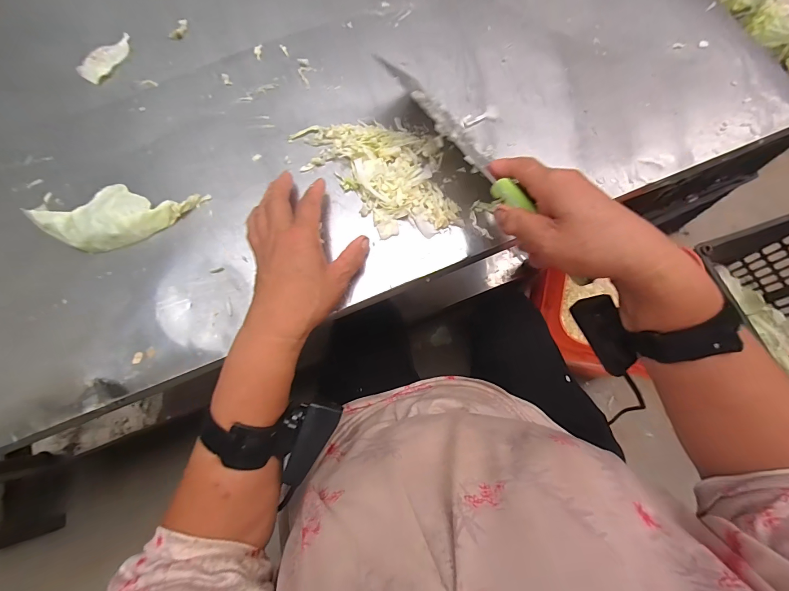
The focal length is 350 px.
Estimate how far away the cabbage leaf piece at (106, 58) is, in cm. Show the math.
Endpoints: (128, 34), (84, 79)
Actual size ≈ 8.1 cm
Size in the image = √((128 − 84)² + (79 − 34)²) = 63 px
Distance from the camera = focal length × actual size / size in the image = 350 × 8.1 / 63 = 45.0 cm
